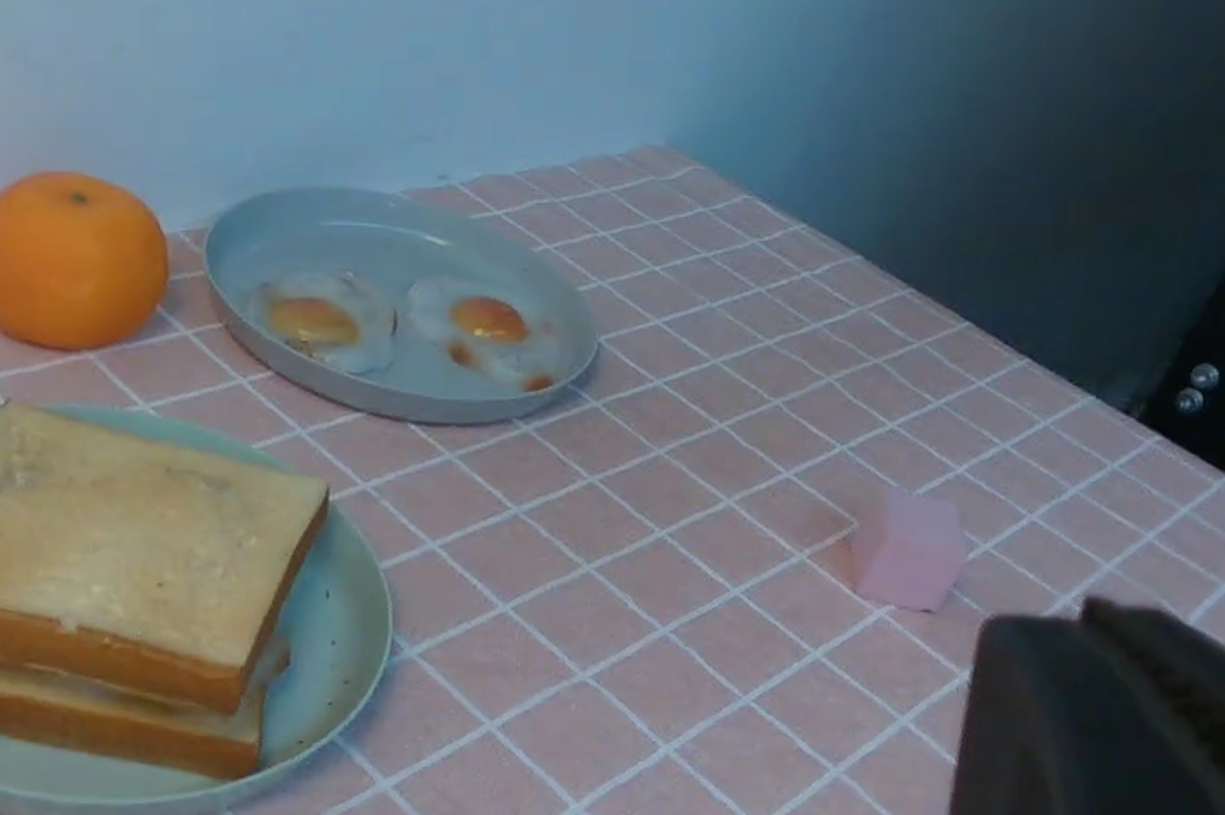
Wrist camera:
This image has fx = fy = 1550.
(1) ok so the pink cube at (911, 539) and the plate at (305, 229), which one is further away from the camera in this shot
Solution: The plate
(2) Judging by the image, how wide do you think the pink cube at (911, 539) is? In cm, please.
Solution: 4.4 centimeters
